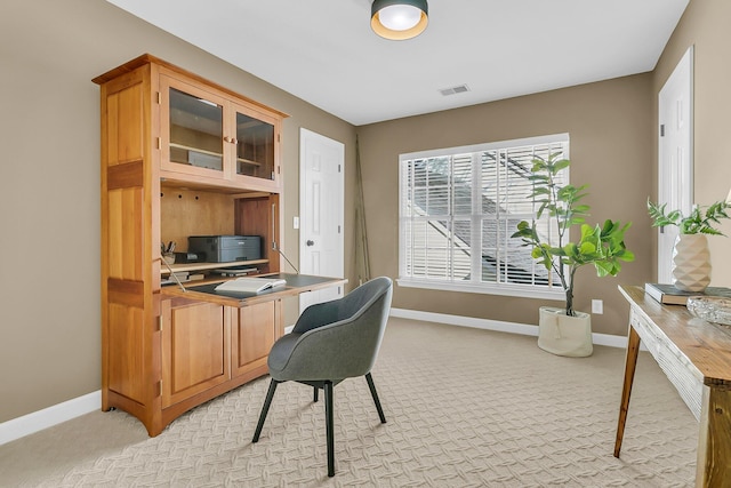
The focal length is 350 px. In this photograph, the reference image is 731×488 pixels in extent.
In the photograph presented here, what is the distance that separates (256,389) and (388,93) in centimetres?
309

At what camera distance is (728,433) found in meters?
0.73

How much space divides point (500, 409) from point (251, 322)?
181 centimetres

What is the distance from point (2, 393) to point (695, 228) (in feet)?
11.0

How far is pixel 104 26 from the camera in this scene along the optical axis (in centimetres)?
222

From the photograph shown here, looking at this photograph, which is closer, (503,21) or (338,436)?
(338,436)

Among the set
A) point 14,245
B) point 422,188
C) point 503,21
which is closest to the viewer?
point 14,245

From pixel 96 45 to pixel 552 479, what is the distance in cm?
351

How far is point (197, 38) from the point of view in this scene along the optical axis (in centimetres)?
266

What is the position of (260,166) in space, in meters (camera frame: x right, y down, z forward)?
(-0.79, -0.58, 2.62)

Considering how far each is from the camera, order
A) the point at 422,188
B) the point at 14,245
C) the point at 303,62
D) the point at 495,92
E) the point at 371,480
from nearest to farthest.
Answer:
the point at 371,480 < the point at 14,245 < the point at 303,62 < the point at 495,92 < the point at 422,188

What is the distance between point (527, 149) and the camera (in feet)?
12.4

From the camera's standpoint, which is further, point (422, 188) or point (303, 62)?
point (422, 188)

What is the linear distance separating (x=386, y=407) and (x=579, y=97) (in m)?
3.47

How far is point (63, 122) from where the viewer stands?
205 centimetres

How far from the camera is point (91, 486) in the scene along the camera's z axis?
1.55 m

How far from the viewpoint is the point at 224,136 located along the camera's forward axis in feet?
7.56

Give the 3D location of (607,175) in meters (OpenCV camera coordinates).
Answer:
(2.36, -0.67, 3.40)

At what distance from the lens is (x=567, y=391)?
2.47 metres

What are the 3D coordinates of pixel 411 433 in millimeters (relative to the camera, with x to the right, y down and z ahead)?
(260, 1064, 1951)

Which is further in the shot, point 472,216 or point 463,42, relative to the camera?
point 472,216

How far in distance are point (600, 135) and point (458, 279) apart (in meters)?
2.06

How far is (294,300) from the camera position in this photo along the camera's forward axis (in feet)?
12.3
